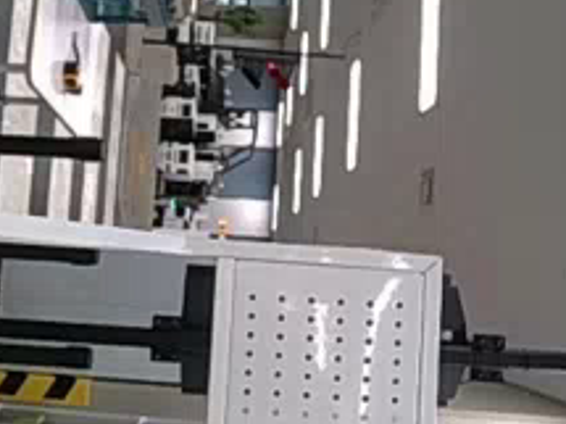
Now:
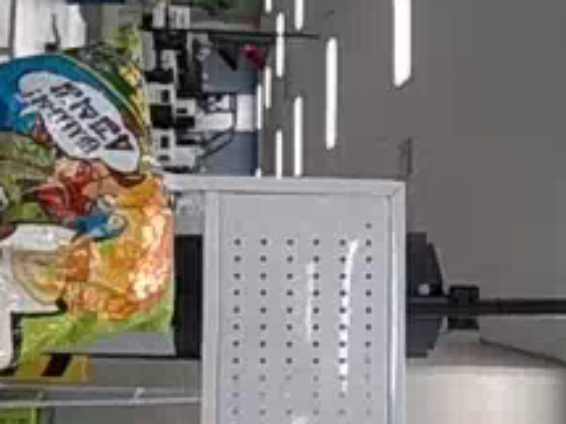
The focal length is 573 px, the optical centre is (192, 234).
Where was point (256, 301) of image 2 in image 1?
[270, 384]
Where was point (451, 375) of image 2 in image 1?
[467, 421]
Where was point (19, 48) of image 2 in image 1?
[37, 69]
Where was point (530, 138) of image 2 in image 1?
[560, 175]
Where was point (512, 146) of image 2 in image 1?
[540, 181]
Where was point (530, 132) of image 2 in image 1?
[560, 169]
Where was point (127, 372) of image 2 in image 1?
[131, 400]
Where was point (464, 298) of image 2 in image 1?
[489, 349]
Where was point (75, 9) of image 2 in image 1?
[97, 27]
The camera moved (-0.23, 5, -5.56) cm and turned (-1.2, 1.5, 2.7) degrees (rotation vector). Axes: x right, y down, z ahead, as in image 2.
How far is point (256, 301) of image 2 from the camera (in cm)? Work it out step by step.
Match in image 1: (270, 384)
Lens distortion: small
Without the rotation = (270, 384) rotated by (1.2, -1.5, -2.7) degrees = (261, 367)
Shift in y = 367 − 301 = 66 px
Pixels from centre = 367 − 234 = 133 px
Depth = (focal length × move down − pixels from centre × move ahead) / shift = (573 × 5 − 133 × (-5.56)) / 66 = (2865 − (-739.48)) / 66 = 3604.48 / 66 = 54.6 cm
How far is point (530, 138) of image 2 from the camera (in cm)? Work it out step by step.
Match in image 1: (560, 175)
Lens distortion: small
Without the rotation = (560, 175) rotated by (1.2, -1.5, -2.7) degrees = (537, 147)
Shift in y = 147 − 138 = 9 px, too small to triangulate
Estimated depth ≈ 260.0 cm
